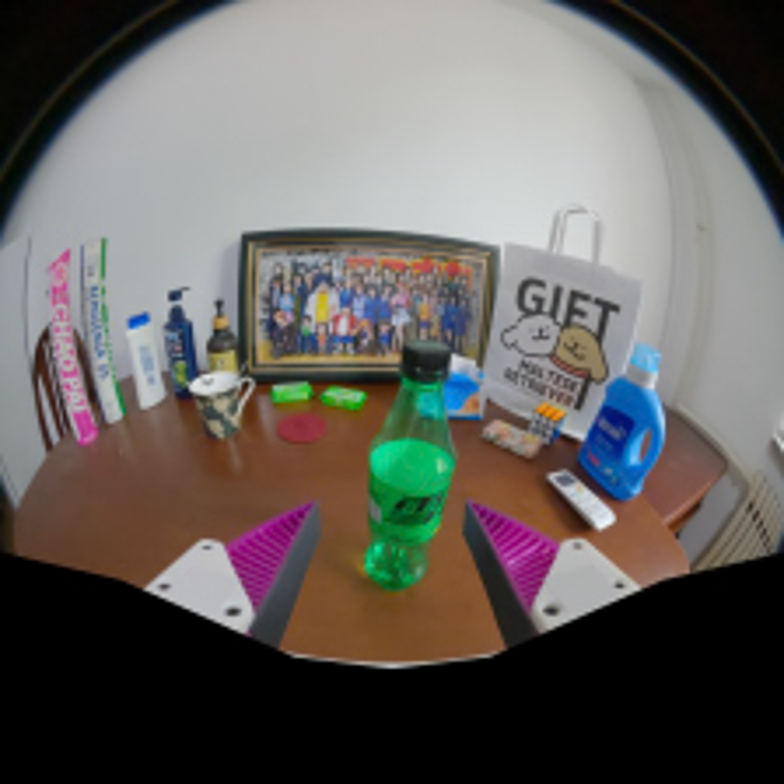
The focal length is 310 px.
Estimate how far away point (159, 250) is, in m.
0.558
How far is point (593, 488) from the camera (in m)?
0.409
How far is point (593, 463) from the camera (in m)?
0.431
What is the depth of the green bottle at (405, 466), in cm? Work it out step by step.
True span ≈ 5.6 cm
Opposite edges: (372, 465), (453, 468)
Span in the image = √((453 - 372)² + (468 - 465)²) = 81 px
Distance = focal length × true span / span in the image = 310 × 5.6 / 81 = 21.4 cm
